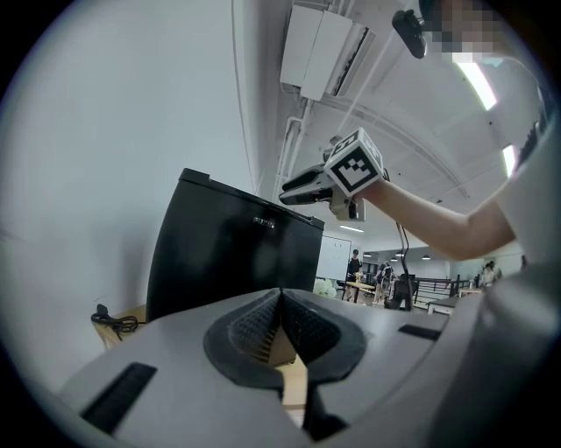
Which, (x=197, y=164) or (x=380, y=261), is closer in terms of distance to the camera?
(x=197, y=164)

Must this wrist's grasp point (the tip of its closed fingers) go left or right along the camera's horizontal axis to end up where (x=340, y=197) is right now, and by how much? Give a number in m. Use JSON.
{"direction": "right", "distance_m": 0.093}

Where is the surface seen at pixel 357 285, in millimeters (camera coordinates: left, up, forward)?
(-2113, -1706, 3138)

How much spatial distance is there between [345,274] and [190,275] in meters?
3.171

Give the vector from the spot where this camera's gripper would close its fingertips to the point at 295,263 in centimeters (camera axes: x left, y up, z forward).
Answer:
(-3.4, -5.4, 23.2)

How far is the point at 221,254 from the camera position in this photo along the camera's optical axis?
256 millimetres

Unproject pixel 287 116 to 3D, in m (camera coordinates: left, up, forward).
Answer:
(-0.143, 1.951, 2.019)

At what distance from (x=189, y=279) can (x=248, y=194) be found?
222mm

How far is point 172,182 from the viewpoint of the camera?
18.88 inches

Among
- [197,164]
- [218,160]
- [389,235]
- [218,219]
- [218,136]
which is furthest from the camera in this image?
[389,235]

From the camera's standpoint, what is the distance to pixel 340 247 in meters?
2.843

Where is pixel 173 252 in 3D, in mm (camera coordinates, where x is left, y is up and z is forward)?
(206, -56, 214)

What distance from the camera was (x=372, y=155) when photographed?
150 millimetres

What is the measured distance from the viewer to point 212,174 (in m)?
0.833

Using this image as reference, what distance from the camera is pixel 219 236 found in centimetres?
25.8

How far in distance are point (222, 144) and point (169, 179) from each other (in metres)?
0.537

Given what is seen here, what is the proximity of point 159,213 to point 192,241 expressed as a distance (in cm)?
39.9

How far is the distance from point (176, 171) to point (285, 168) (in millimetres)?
2366

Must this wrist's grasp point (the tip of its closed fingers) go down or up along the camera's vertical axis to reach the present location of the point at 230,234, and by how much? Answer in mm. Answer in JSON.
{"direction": "up", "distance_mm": 30}

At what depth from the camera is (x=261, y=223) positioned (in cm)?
30.4

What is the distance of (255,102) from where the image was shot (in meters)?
1.188

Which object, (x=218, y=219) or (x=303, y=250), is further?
(x=303, y=250)

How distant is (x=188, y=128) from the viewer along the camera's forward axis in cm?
46.0

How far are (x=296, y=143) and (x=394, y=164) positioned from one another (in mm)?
2611

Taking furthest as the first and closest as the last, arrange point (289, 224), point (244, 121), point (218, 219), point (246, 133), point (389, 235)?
1. point (389, 235)
2. point (246, 133)
3. point (244, 121)
4. point (289, 224)
5. point (218, 219)

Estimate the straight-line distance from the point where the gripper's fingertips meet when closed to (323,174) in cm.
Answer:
20.6
